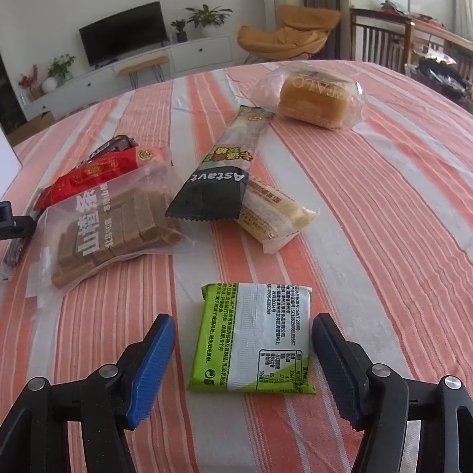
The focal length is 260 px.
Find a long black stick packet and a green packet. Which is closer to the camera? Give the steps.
Long black stick packet: at (212, 194), depth ≈ 15.0 cm
Green packet: at (255, 331), depth ≈ 11.1 cm
Depths: 11.1 < 15.0
Answer: green packet
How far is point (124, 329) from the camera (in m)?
0.131
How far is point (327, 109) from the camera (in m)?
0.221
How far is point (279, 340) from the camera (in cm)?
10.8
